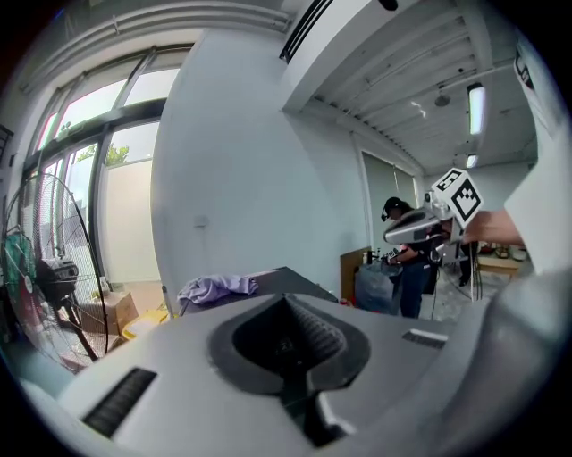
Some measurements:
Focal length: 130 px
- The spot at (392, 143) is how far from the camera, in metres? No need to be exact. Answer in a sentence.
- The z-distance from the camera to the spot at (392, 143) is 2.12 m.
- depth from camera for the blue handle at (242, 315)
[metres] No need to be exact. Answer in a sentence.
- I don't see any blue handle in this image.
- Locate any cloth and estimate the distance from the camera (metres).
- (216, 289), 0.56 m
